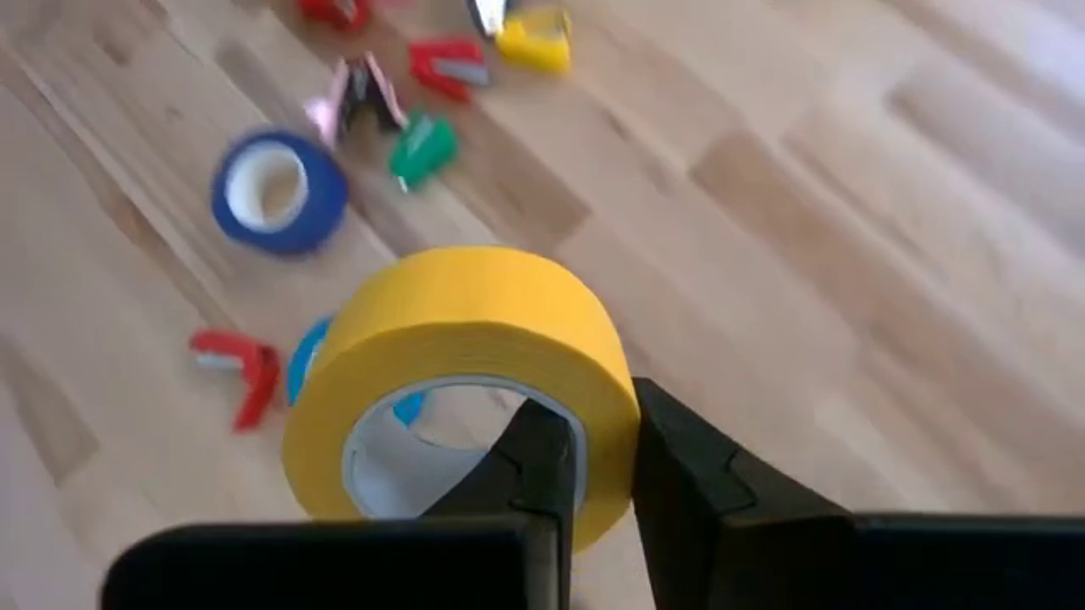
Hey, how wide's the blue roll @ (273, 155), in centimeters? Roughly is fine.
7 centimeters.

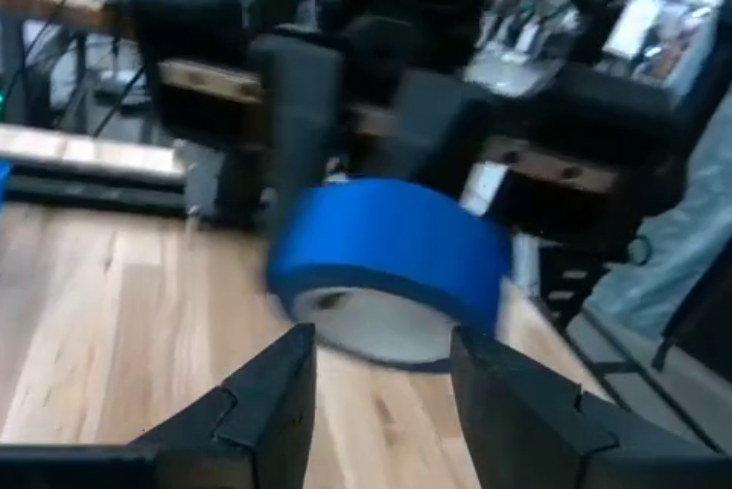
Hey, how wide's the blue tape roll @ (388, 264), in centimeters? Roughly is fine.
6 centimeters.

